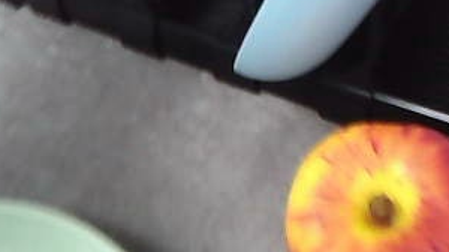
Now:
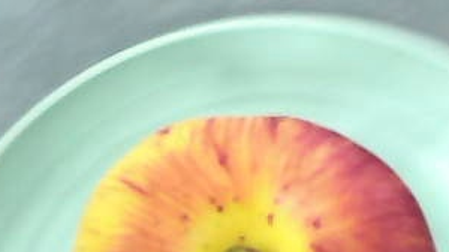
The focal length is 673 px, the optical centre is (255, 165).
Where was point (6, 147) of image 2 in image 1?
out of view
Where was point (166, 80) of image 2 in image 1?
out of view
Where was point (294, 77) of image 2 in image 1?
out of view
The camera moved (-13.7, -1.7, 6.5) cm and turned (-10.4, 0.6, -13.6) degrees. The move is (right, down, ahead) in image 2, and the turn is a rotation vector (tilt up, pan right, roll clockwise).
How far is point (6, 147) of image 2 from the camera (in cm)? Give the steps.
Match in image 1: out of view, so can't triangulate
Depth by eye ≈ 21.6 cm
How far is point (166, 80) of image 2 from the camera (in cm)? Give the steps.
Match in image 1: out of view, so can't triangulate
Depth by eye ≈ 22.6 cm
